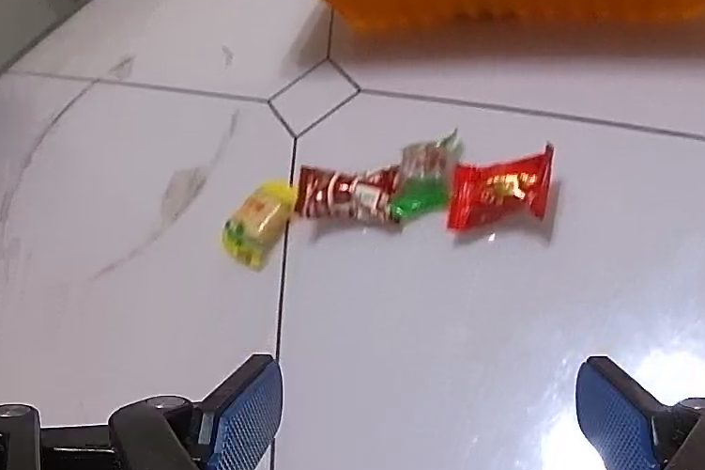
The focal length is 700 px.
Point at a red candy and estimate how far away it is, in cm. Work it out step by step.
Position in the image: (485, 193)
Edges: (451, 195), (550, 181)
Size in the image = sqrt((550 - 451)^2 + (195 - 181)^2) = 100 px
Physical size ≈ 4.4 cm
Distance from the camera = focal length * physical size / size in the image = 700 * 4.4 / 100 = 30.8 cm
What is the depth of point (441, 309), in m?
0.29
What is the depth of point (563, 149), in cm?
31.6
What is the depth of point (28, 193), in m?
0.46
